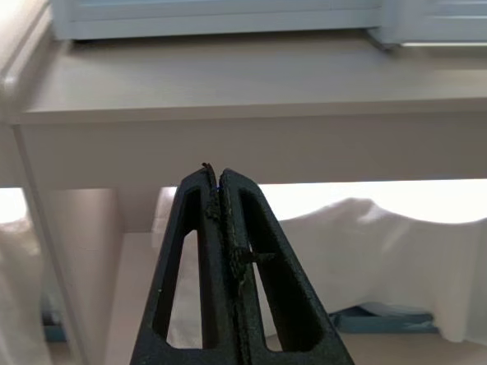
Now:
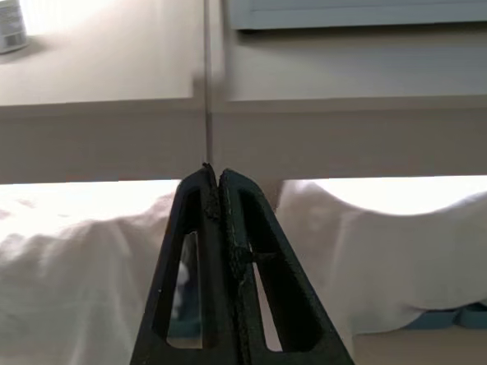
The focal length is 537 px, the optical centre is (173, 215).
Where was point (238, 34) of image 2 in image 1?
[71, 44]
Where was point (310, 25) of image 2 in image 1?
[133, 35]
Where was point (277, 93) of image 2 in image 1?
[75, 104]
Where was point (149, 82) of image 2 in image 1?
out of view
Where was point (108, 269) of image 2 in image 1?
out of view
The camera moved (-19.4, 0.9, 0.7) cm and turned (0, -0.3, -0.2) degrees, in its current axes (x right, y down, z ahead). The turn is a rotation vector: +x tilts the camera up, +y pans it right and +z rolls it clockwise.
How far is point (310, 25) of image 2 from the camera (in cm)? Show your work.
In image 1: (133, 35)
Lens distortion: small
Without the rotation = (133, 35) rotated by (0, 0.3, 0.2) degrees = (136, 35)
Parallax in x = 136 - 310 = -174 px
Pixels from centre = 136 - 173 = -37 px
Depth = (focal length * move right - pixels from centre * move ahead) / parallax = (537 * (-19.4) - (-37) * 0.7) / (-174) = (-10417.8 - (-25.9)) / (-174) = -10391.9 / (-174) = 59.7 cm
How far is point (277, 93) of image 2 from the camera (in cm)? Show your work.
In image 1: (75, 104)
Lens distortion: small
Without the rotation = (75, 104) rotated by (0, 0.3, 0.2) degrees = (78, 104)
Parallax in x = 78 - 277 = -199 px
Pixels from centre = 78 - 173 = -95 px
Depth = (focal length * move right - pixels from centre * move ahead) / parallax = (537 * (-19.4) - (-95) * 0.7) / (-199) = (-10417.8 - (-66.5)) / (-199) = -10351.3 / (-199) = 52.0 cm
